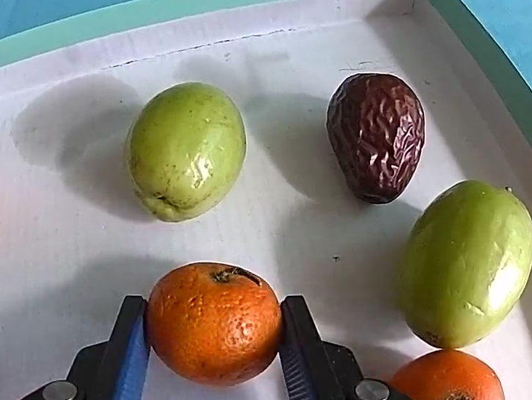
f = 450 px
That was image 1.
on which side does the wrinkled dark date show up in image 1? Right
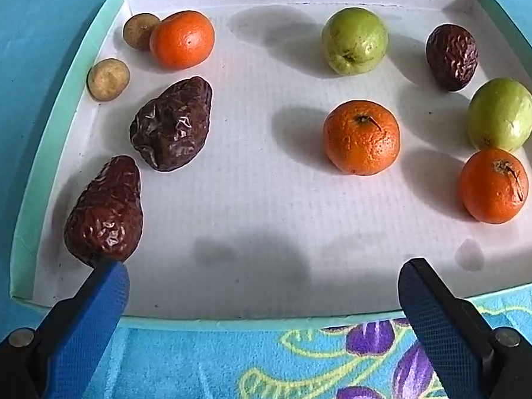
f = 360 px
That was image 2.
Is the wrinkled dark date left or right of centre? Left
